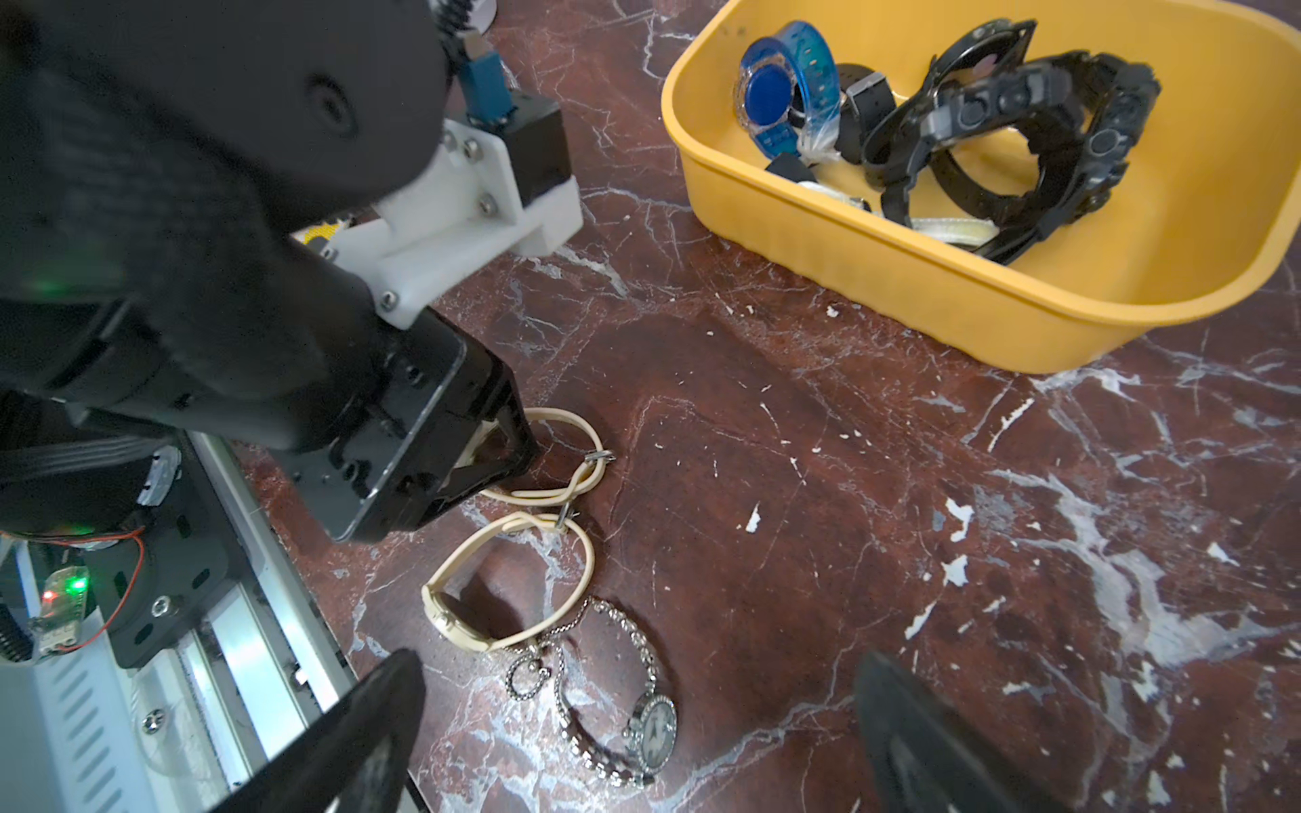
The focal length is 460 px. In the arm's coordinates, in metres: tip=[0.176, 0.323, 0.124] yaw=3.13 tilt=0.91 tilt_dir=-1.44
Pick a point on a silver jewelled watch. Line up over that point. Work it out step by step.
Silver jewelled watch: pixel (652, 723)
Going straight down, the gripper lands at: (688, 654)
Error right in the picture ~ -0.016 m
Error up in the picture ~ -0.024 m
Picture right, in the arm's axes = (cos(yaw), sin(yaw)) = (cos(3.13), sin(3.13)) = (-1.000, 0.012)
Picture up, in the arm's axes = (-sin(yaw), cos(yaw)) = (-0.012, -1.000)
Move = error right * picture right + error up * picture up = -0.016 * (-1.000, 0.012) + (-0.024) * (-0.012, -1.000) = (0.016, 0.024) m
Goal = tip + move = (0.176, 0.323) + (0.016, 0.024) = (0.192, 0.347) m
Length of the move = sqrt(0.016**2 + 0.024**2) = 0.029 m
Already lined up (within 0.02 m)? 0.029 >= 0.02, so no
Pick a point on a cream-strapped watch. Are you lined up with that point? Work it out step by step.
Cream-strapped watch: pixel (444, 619)
Going straight down, the gripper lands at: (688, 654)
Error right in the picture ~ -0.096 m
Error up in the picture ~ 0.012 m
Picture right, in the arm's axes = (cos(yaw), sin(yaw)) = (cos(3.13), sin(3.13)) = (-1.000, 0.012)
Picture up, in the arm's axes = (-sin(yaw), cos(yaw)) = (-0.012, -1.000)
Move = error right * picture right + error up * picture up = -0.096 * (-1.000, 0.012) + 0.012 * (-0.012, -1.000) = (0.096, -0.013) m
Goal = tip + move = (0.176, 0.323) + (0.096, -0.013) = (0.272, 0.310) m
Length of the move = sqrt(0.096**2 + (-0.013)**2) = 0.097 m
Lined up (within 0.02 m)? 0.097 >= 0.02, so no
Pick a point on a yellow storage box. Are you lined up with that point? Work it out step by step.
Yellow storage box: pixel (1176, 261)
Going straight down, the gripper lands at: (688, 654)
Error right in the picture ~ 0.216 m
Error up in the picture ~ 0.143 m
Picture right, in the arm's axes = (cos(yaw), sin(yaw)) = (cos(3.13), sin(3.13)) = (-1.000, 0.012)
Picture up, in the arm's axes = (-sin(yaw), cos(yaw)) = (-0.012, -1.000)
Move = error right * picture right + error up * picture up = 0.216 * (-1.000, 0.012) + 0.143 * (-0.012, -1.000) = (-0.218, -0.140) m
Goal = tip + move = (0.176, 0.323) + (-0.218, -0.140) = (-0.042, 0.183) m
Length of the move = sqrt((-0.218)**2 + (-0.140)**2) = 0.259 m
Lined up (within 0.02 m)? 0.259 >= 0.02, so no
